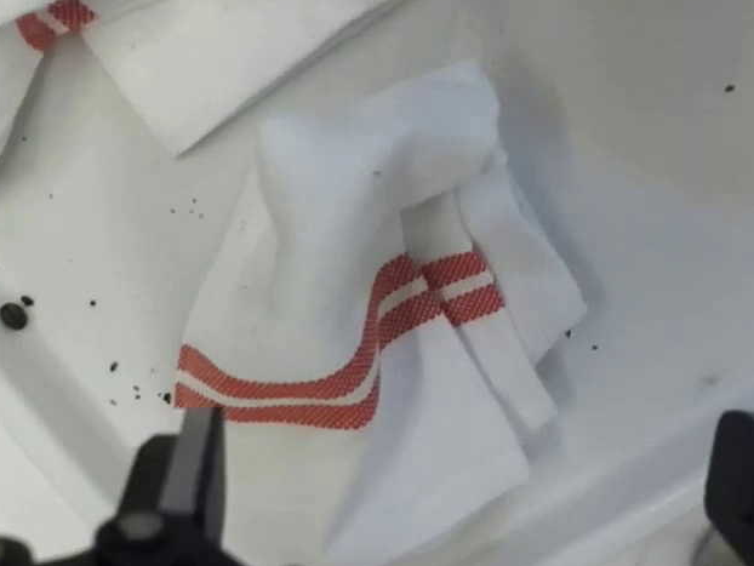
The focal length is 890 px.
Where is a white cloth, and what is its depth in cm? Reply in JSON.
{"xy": [325, 349], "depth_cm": 27.3}
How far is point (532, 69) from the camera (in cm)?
29.7
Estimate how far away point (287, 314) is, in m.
0.271
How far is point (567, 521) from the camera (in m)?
0.341
